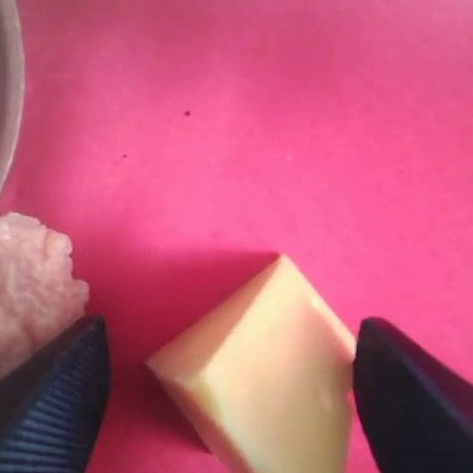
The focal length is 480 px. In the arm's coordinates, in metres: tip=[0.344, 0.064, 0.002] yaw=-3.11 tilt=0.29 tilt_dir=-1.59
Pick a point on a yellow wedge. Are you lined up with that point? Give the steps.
Yellow wedge: at (261, 379)
Where the gripper would land: (235, 354)
Offset right in the picture ~ 0.004 m
Offset up in the picture ~ 0.002 m
Picture right, in the arm's axes = (cos(yaw), sin(yaw)) = (cos(-3.11), sin(-3.11)) = (-1.000, -0.032)
Picture up, in the arm's axes = (-sin(yaw), cos(yaw)) = (0.032, -1.000)
Move = offset right * picture right + offset up * picture up = 0.004 * (-1.000, -0.032) + 0.002 * (0.032, -1.000) = (-0.004, -0.002) m
Goal = tip + move = (0.344, 0.064) + (-0.004, -0.002) = (0.340, 0.062) m
Distance to move = sqrt((-0.004)**2 + (-0.002)**2) = 0.004 m
Lined up (within 0.02 m)? 0.004 < 0.02, so yes
